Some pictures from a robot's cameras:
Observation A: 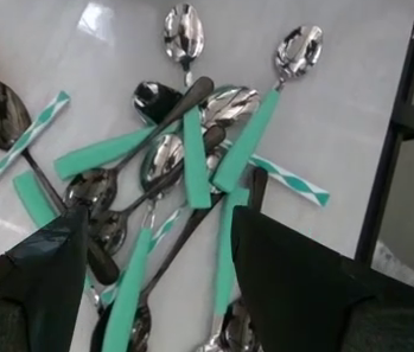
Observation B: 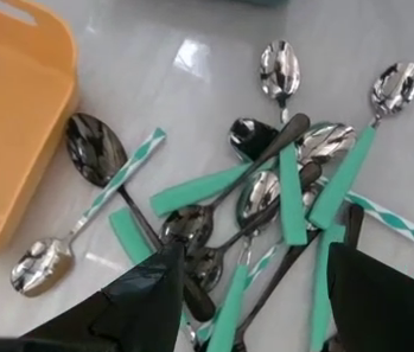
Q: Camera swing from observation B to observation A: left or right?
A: Right
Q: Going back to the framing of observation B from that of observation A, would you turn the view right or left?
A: Left
